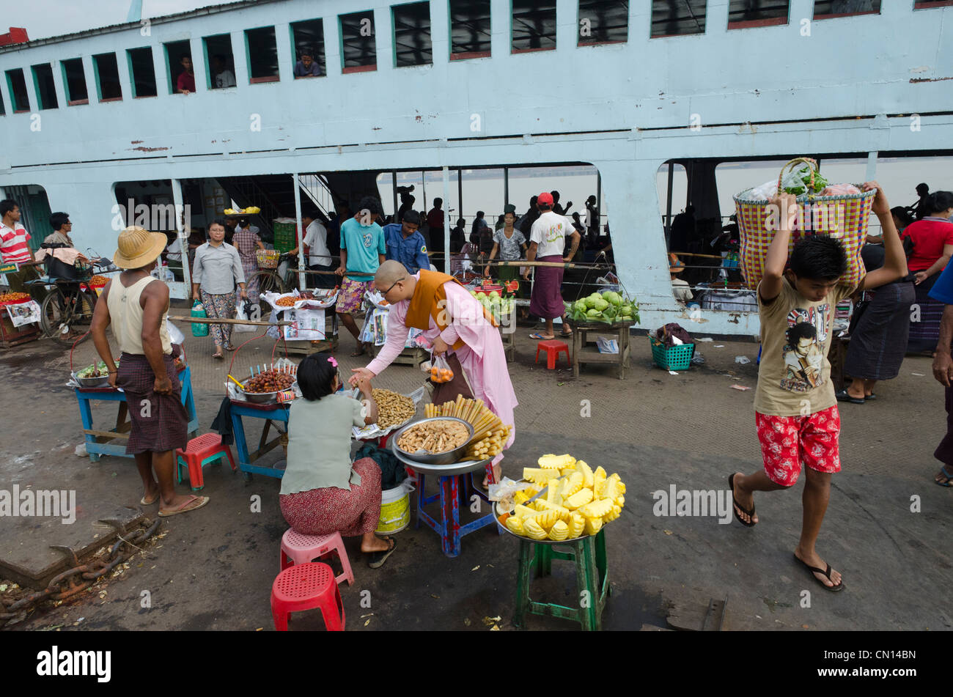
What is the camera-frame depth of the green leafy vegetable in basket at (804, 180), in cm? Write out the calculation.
Edges: (780, 184), (827, 181)
True size across the line of sight ≈ 25.7 cm
Size in pixels = √((827 − 780)² + (184 − 181)²) = 47 px
Focal length ≈ 570 px
Distance = focal length × true size ÷ size in pixels = 570 × 25.7 ÷ 47 = 311.7 cm
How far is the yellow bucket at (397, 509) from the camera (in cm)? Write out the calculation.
Edges: (407, 477), (398, 532)
True size across the line of sight ≈ 38.1 cm
Size in pixels = √((407 − 398)² + (532 − 477)²) = 56 px
Distance = focal length × true size ÷ size in pixels = 570 × 38.1 ÷ 56 = 387.8 cm
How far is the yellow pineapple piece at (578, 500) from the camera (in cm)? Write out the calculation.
Edges: (565, 507), (592, 490)
True size across the line of sight ≈ 16.0 cm
Size in pixels = √((592 − 565)² + (507 − 490)²) = 32 px
Distance = focal length × true size ÷ size in pixels = 570 × 16.0 ÷ 32 = 285.0 cm
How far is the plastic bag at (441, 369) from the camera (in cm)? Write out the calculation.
Edges: (441, 354), (441, 383)
True size across the line of sight ≈ 20.7 cm
Size in pixels = 383 − 354 = 29 px
Distance = focal length × true size ÷ size in pixels = 570 × 20.7 ÷ 29 = 406.9 cm
